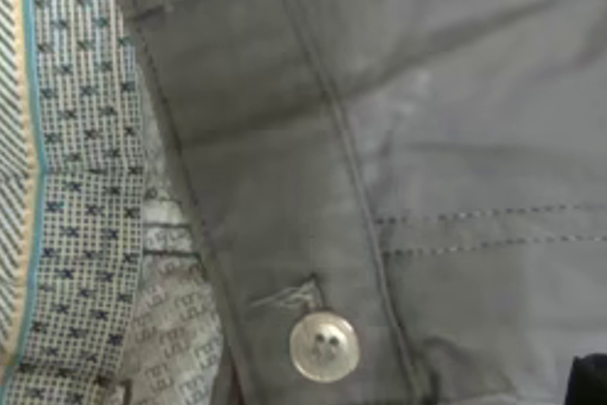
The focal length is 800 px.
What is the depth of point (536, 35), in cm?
18.7
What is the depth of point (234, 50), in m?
0.188
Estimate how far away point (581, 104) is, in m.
0.186
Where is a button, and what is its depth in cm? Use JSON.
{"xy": [325, 347], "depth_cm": 18.5}
